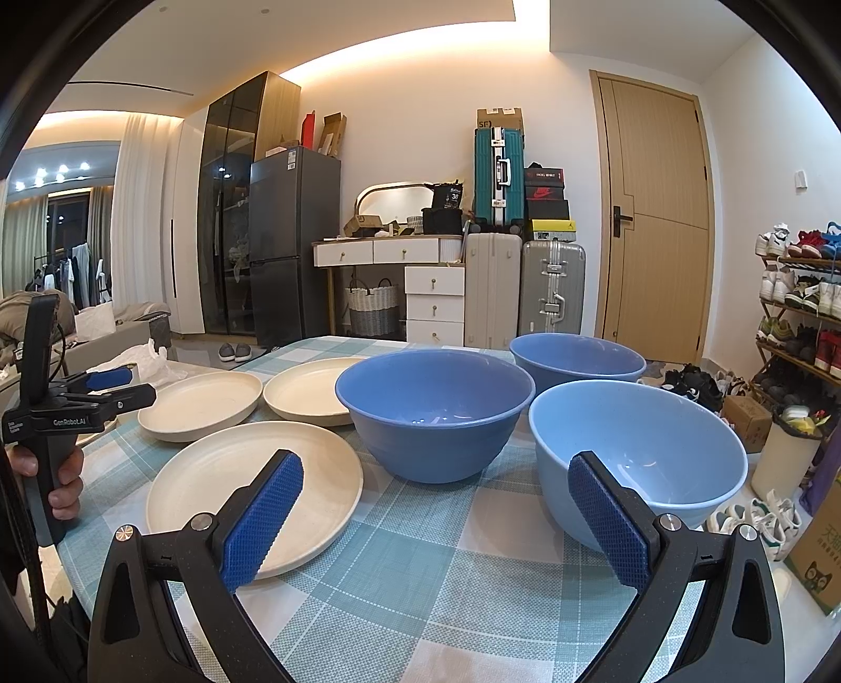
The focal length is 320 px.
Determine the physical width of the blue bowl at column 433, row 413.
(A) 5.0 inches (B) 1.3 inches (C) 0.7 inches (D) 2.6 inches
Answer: (A) 5.0 inches
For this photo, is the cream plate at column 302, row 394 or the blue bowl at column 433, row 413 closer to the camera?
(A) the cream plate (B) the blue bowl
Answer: (B) the blue bowl
